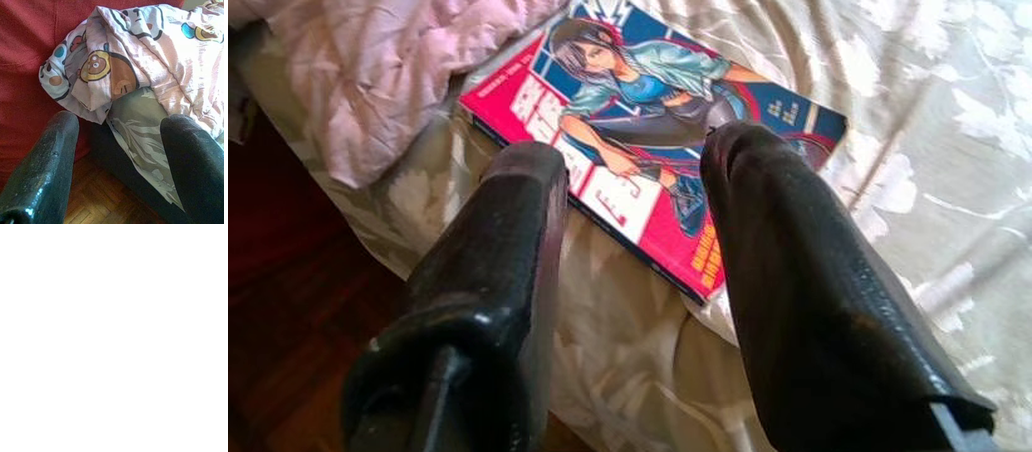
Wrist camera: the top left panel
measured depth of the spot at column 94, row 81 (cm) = 40.9
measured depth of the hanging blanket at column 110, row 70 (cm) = 41.2
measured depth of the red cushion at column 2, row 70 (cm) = 39.3
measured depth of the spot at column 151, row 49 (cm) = 43.3
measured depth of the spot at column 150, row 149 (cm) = 45.8
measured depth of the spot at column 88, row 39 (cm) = 45.0
